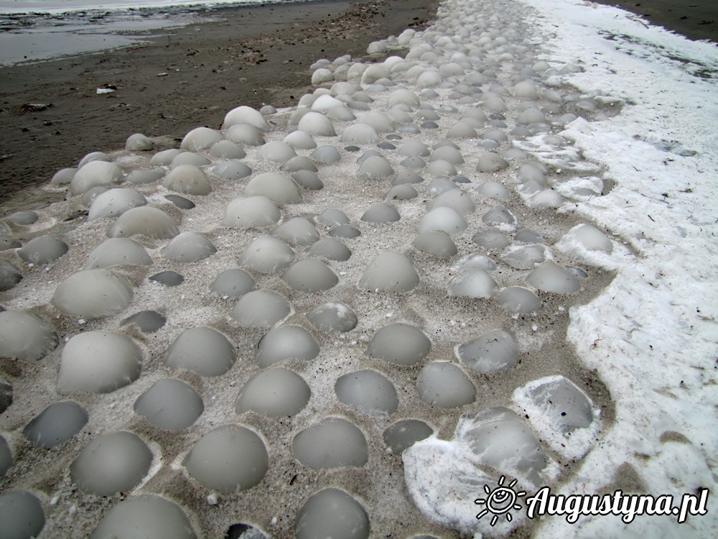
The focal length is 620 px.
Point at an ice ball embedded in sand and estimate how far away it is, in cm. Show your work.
Pixel: (228, 459)
Edges: (184, 464), (267, 455)
Span in pixels = √((267 − 184)² + (464 − 455)²) = 83 px
True span ≈ 17.7 cm
Distance = focal length × true span / span in pixels = 620 × 17.7 / 83 = 132.2 cm
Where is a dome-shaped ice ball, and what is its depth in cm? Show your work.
Pixel: (98, 363)
Edges: (57, 375), (141, 353)
Span in pixels = √((141 − 57)² + (375 − 353)²) = 87 px
True span ≈ 21.4 cm
Distance = focal length × true span / span in pixels = 620 × 21.4 / 87 = 152.5 cm
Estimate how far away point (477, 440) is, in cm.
138.7
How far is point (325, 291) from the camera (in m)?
1.87
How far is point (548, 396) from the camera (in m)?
1.48
